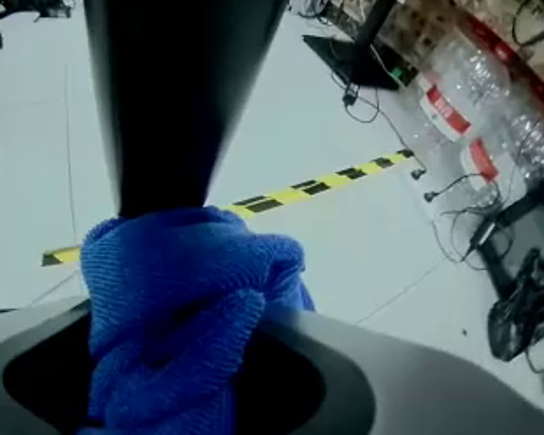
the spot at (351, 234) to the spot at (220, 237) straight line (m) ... 0.62
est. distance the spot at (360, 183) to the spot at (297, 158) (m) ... 0.20
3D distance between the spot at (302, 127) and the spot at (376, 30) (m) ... 0.65
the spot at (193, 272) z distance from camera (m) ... 0.08
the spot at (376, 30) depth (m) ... 0.98
